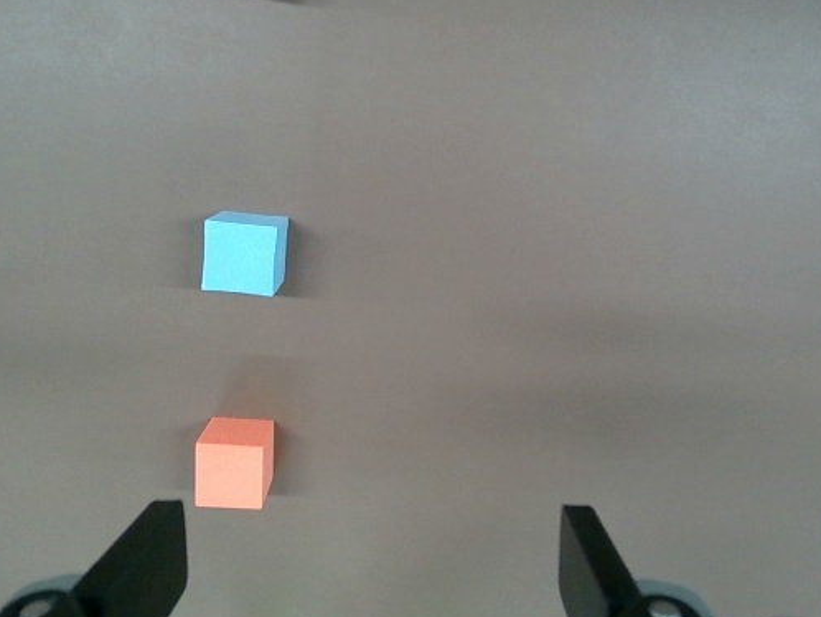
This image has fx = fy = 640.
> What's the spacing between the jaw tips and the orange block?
~17.5 inches
